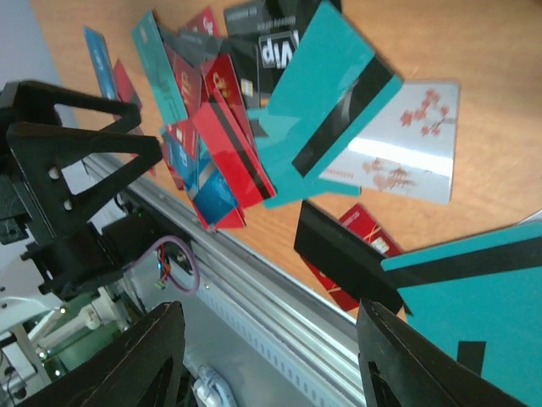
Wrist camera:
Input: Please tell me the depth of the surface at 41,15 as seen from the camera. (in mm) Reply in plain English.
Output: The estimated depth of the surface at 41,15 from the camera is 464 millimeters.
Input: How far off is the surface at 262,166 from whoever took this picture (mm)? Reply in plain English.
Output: The surface at 262,166 appears at a camera distance of 235 millimeters.
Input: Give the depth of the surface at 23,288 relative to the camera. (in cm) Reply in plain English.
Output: Along the camera's viewing axis, the surface at 23,288 is 36.4 centimeters out.
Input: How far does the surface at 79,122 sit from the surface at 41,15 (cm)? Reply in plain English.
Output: The Euclidean distance from the surface at 41,15 to the surface at 79,122 measures 16.7 centimeters.
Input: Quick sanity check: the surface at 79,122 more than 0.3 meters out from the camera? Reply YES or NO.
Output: YES
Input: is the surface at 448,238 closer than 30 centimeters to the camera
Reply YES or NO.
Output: YES
